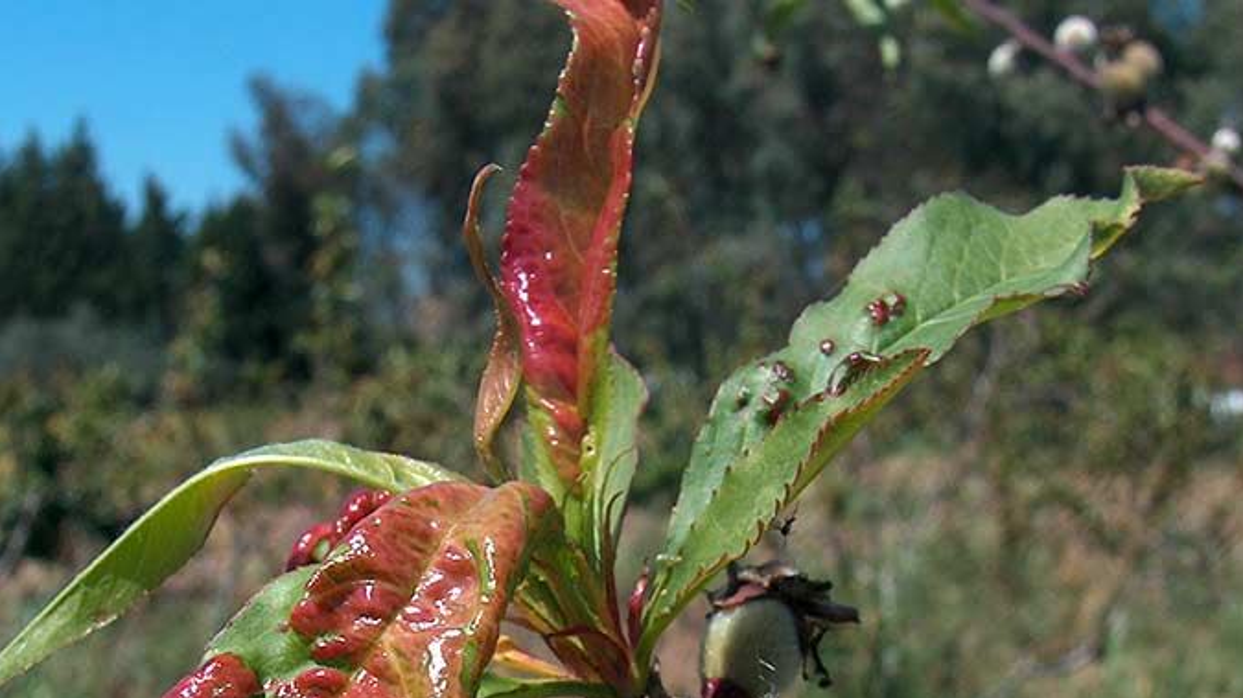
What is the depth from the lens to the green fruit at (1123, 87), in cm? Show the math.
Edges: (1097, 74), (1157, 74)
Physical size across the line of sight ≈ 2.4 cm
Size in pixels = 1157 - 1097 = 60 px
Focal length ≈ 1380 px
Depth = focal length · physical size / size in pixels = 1380 · 2.4 / 60 = 55.2 cm
